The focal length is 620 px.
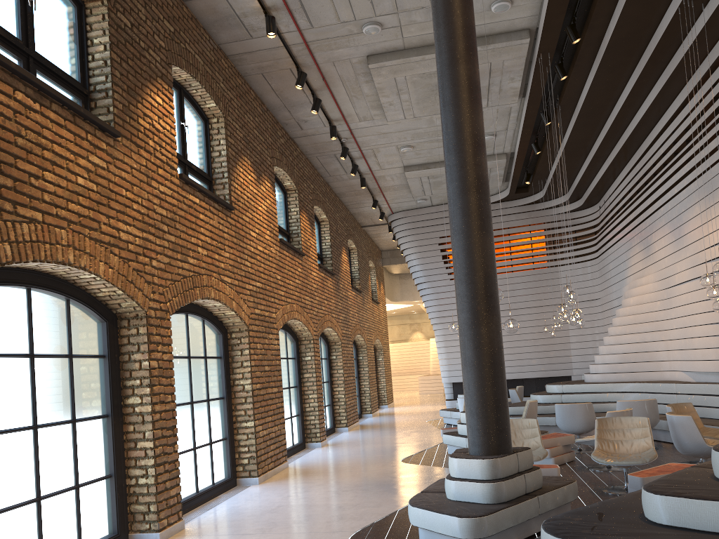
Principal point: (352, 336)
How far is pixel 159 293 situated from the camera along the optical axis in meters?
6.35

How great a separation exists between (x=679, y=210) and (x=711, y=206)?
4.25 ft

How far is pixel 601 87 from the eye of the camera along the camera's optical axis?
394 inches

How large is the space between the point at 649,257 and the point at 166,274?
9.20 meters

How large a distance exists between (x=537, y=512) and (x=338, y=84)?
7.59 meters

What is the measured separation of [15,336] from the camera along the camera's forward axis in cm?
479

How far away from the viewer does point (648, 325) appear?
1134 cm

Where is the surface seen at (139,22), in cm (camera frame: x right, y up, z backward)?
(-220, 324, -639)

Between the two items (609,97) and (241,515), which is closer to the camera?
(241,515)

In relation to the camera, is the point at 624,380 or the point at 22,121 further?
the point at 624,380

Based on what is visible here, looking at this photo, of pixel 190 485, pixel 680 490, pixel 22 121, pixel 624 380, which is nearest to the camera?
pixel 680 490

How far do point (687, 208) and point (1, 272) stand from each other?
30.7 feet

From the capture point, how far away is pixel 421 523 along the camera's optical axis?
5070 millimetres

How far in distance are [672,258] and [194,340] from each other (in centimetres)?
793

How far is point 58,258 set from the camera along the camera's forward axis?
4.79 m

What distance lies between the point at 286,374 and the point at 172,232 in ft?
17.8

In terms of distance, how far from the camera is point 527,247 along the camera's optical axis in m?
18.9

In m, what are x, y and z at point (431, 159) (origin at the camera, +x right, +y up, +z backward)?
(1.80, 4.03, -14.09)

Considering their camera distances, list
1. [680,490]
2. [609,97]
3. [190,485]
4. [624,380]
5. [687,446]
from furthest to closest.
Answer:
[624,380], [609,97], [190,485], [687,446], [680,490]

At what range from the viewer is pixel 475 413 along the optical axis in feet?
17.4

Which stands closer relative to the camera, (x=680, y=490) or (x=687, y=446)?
(x=680, y=490)

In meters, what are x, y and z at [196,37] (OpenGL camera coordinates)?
(-1.98, 3.81, -7.89)

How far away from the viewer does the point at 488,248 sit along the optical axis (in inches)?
211
